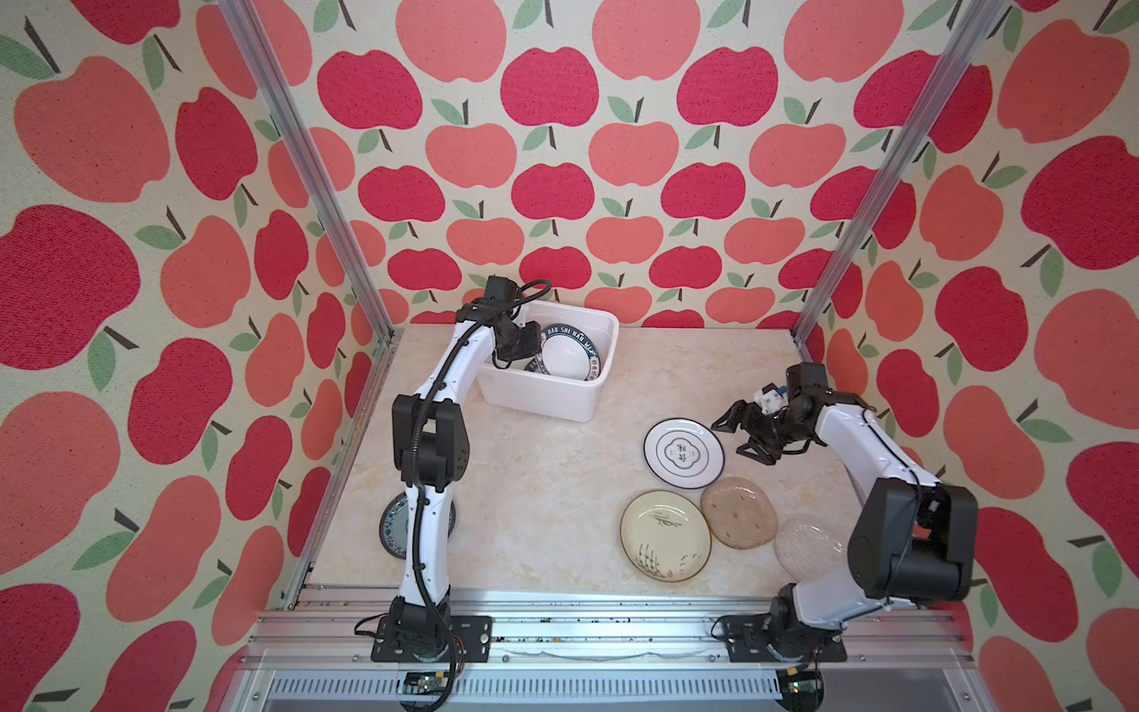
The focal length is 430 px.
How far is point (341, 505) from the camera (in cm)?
92.6
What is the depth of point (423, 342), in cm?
121.6
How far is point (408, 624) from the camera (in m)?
0.655
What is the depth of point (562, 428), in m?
1.033
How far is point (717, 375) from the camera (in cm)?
114.4
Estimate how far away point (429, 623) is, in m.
0.649
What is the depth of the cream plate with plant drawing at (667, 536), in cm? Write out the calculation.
Edges: (667, 489), (667, 584)
Actual size: about 17.7 cm
Size in pixels = 584 - 489 = 95 px
Distance = focal length * actual size / size in pixels = 430 * 17.7 / 95 = 80.1 cm
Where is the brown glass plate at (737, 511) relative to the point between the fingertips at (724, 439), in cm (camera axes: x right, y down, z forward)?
3.2, 15.4, 1.8
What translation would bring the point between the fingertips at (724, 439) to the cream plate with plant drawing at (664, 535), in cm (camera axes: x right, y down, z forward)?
-12.9, 18.5, -3.1
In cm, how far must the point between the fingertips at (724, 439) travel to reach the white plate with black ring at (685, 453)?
11.9
